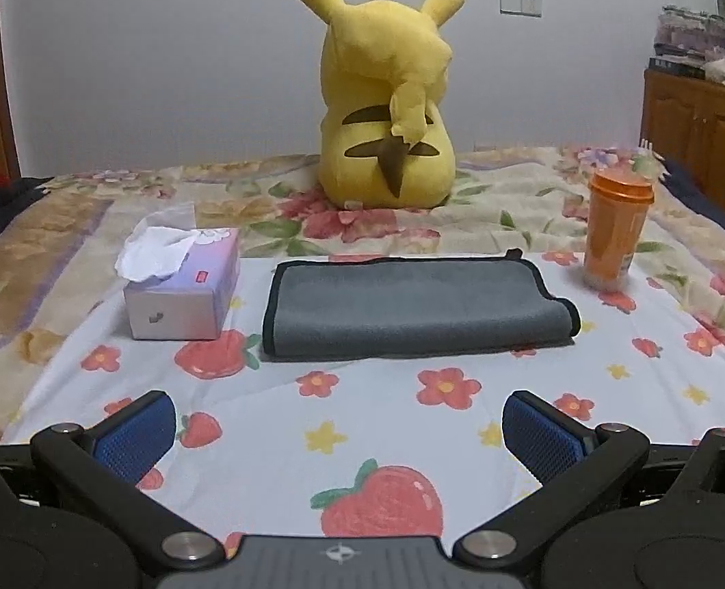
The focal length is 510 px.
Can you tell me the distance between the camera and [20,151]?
1.63 metres

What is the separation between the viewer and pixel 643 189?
505 millimetres

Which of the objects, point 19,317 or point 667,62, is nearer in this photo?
point 19,317

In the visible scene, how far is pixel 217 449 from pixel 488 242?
1.691ft

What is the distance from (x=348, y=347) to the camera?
0.45 m

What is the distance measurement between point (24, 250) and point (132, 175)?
41.2 centimetres

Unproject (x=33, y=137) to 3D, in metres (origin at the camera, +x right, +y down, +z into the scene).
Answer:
(-1.281, -0.607, 1.615)

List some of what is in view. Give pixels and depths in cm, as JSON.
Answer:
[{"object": "white strawberry-and-flower printed cloth", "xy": [386, 420], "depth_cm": 38.1}]

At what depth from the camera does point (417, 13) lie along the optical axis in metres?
0.79

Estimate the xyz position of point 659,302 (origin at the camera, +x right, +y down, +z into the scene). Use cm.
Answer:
(36.3, 1.2, 54.6)

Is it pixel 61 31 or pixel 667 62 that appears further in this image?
pixel 667 62

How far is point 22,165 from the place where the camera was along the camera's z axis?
1662 millimetres

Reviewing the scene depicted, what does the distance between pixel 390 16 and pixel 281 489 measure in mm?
698

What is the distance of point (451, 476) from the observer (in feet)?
1.08

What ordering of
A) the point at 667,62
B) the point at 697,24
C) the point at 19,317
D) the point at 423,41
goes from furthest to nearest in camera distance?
1. the point at 667,62
2. the point at 697,24
3. the point at 423,41
4. the point at 19,317

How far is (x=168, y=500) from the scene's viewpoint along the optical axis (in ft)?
0.98

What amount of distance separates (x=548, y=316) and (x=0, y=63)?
6.560ft

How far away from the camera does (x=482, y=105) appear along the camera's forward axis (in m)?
1.79
